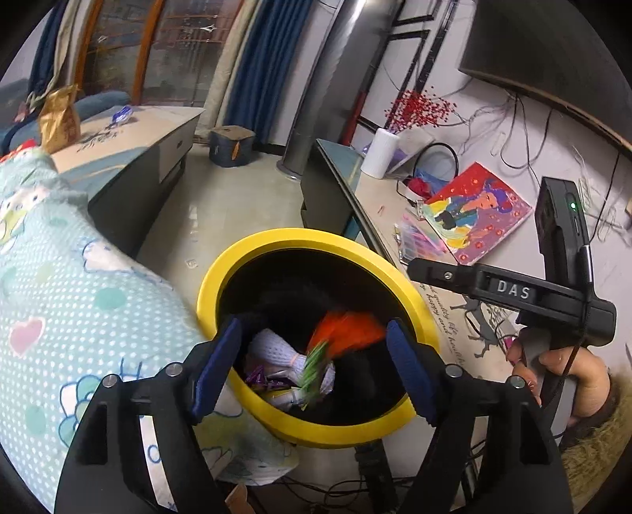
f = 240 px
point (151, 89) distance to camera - 1427 mm
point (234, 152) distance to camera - 1474 mm
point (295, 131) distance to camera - 1548 mm
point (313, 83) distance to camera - 1314 mm
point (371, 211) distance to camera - 650 mm
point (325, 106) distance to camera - 1387 mm
